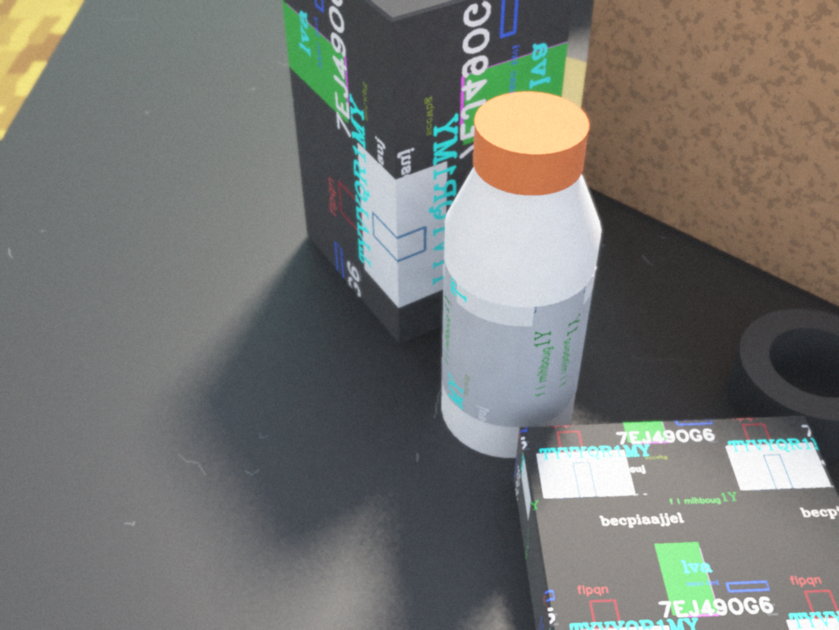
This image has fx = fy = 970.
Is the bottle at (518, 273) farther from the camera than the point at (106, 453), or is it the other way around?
The point at (106, 453)
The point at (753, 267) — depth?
38.7 cm
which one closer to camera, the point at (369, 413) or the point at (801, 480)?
The point at (801, 480)
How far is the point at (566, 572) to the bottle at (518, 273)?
8.0 cm
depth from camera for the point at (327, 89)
32.6 cm
